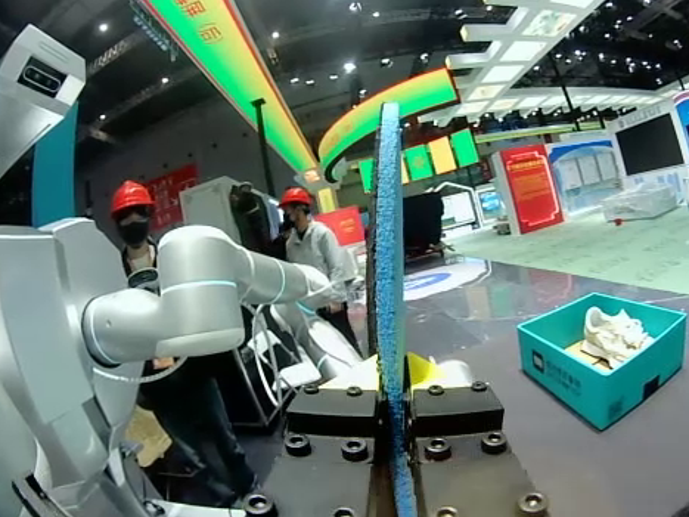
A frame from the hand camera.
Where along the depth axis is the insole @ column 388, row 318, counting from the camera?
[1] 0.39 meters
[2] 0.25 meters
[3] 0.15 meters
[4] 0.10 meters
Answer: [4]
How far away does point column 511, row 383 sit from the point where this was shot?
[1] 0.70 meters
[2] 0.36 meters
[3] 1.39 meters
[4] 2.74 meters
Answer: [1]
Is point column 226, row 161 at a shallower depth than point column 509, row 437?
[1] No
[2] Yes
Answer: [1]
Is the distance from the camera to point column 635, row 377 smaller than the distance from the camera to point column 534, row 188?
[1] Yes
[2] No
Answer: [1]
